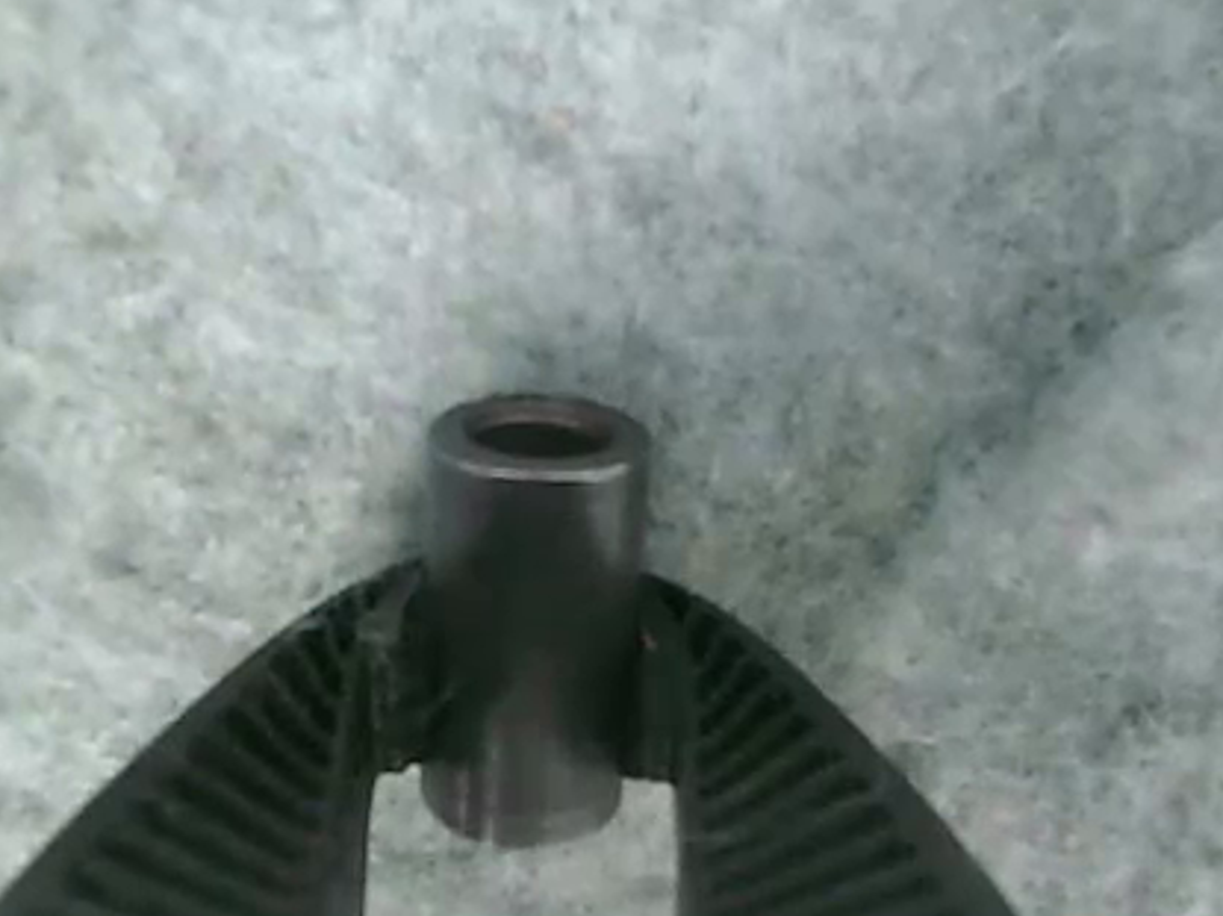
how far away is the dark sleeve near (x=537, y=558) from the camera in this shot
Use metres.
0.103 metres

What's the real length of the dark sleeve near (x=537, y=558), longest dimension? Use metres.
0.037 metres

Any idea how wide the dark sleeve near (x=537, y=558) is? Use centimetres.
1.6 centimetres

